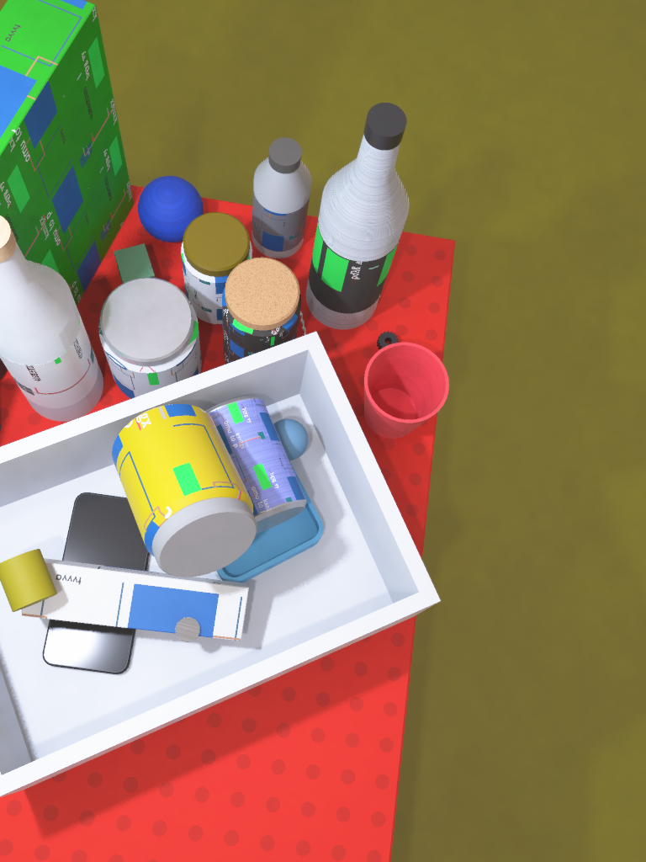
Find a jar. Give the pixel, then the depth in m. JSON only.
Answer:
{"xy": [212, 260], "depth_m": 0.840}

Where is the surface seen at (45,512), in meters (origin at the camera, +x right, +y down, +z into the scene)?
(-0.263, 0.077, 0.874)

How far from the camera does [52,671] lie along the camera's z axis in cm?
83.2

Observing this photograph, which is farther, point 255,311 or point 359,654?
point 359,654

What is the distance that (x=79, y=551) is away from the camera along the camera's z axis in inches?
33.76

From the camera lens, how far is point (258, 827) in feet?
2.663

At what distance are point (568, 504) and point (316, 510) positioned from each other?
33.13 inches

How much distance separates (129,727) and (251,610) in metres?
0.182

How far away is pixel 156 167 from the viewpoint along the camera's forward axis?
1.742m

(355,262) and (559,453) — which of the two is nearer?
(355,262)

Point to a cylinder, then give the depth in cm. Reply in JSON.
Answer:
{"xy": [26, 580], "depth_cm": 74.6}

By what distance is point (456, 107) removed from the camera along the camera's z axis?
1.845 metres

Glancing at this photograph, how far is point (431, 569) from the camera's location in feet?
5.117

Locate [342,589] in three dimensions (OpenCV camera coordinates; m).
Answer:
(0.019, 0.151, 0.878)

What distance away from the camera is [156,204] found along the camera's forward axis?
91.6cm

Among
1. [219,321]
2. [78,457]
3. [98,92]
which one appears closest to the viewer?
[98,92]

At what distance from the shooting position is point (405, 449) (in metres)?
0.929

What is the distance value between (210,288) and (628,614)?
3.411 feet

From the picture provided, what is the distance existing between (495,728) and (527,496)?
1.294ft
